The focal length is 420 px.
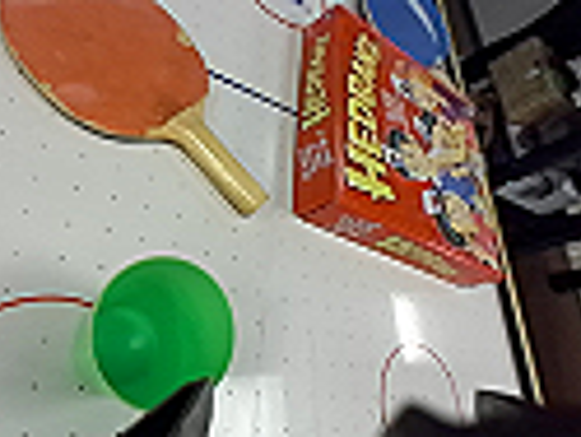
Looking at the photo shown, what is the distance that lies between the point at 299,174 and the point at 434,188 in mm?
164

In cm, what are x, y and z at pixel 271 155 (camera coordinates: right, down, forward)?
(-1.9, -6.2, 41.6)

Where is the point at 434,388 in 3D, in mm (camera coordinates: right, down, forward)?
(150, 177, 446)

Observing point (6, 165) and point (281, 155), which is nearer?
point (6, 165)

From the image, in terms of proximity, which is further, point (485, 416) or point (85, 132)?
point (85, 132)

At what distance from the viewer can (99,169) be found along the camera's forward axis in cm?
30.5

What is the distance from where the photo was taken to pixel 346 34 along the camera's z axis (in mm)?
475

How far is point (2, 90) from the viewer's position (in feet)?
0.922

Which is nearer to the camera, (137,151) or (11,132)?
(11,132)

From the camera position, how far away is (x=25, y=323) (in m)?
0.246

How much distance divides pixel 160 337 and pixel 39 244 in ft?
0.322

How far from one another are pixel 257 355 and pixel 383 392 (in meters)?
0.143

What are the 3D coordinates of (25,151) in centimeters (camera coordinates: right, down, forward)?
(-17.9, -4.6, 27.7)

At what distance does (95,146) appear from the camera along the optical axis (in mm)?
308

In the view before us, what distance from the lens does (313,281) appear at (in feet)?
1.292

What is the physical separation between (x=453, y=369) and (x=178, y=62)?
0.428 meters

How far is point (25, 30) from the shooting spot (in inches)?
11.63

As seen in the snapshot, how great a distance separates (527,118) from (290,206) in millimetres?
1608

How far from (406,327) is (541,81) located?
1557mm

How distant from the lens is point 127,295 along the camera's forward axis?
26.1 centimetres

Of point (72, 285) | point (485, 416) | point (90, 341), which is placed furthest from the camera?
point (72, 285)

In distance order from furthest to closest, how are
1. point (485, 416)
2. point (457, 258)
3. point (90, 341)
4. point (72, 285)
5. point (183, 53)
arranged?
point (457, 258)
point (183, 53)
point (72, 285)
point (90, 341)
point (485, 416)

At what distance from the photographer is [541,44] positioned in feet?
5.443
